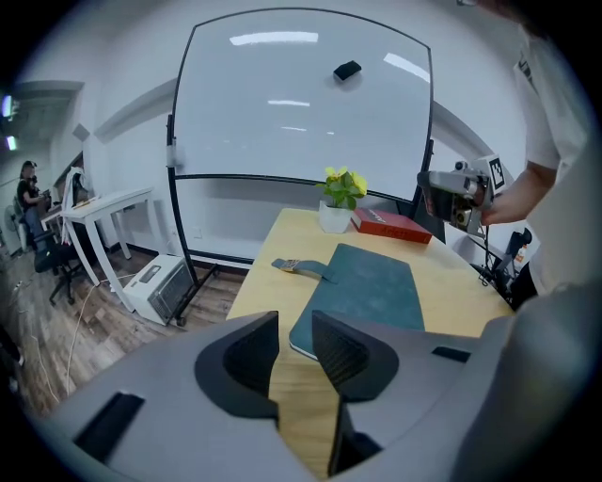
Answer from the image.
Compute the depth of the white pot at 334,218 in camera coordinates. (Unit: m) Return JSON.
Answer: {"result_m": 0.329}
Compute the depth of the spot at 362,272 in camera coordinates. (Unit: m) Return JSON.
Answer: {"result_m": 0.213}
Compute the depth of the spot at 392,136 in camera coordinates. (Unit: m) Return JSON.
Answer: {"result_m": 0.454}
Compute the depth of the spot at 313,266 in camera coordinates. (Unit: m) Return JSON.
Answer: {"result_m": 0.217}
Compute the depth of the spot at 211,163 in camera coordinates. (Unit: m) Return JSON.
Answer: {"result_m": 0.531}
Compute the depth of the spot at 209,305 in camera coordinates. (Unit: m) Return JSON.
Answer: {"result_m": 0.897}
